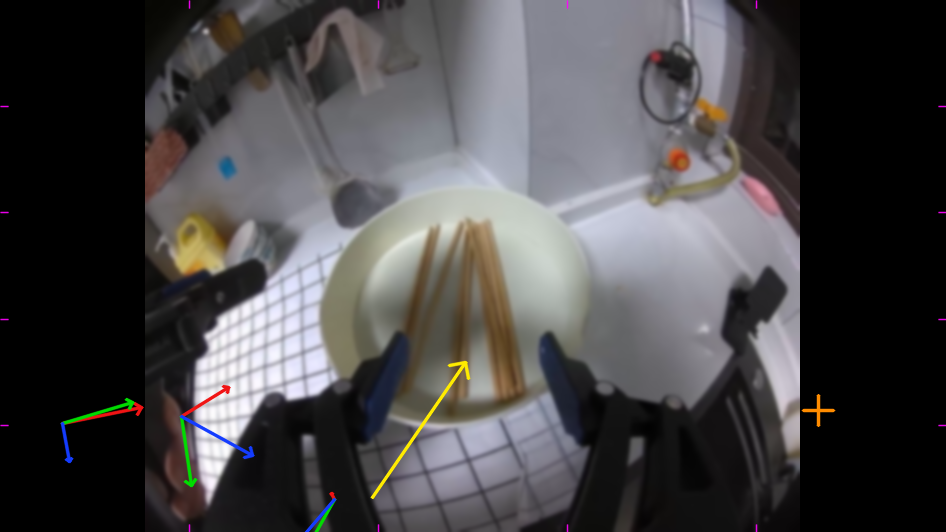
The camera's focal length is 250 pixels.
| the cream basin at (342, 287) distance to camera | 11.2 in. |
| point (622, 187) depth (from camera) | 14.2 in. |
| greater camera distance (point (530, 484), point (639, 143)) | Point (639, 143). |
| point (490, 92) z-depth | 10.3 in. |
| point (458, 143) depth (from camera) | 18.7 in. |
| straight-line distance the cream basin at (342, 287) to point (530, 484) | 12.3 in. |
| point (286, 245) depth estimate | 17.5 in. |
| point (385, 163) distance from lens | 17.7 in. |
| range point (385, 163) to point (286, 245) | 11.4 in. |
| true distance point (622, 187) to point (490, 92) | 10.7 in. |
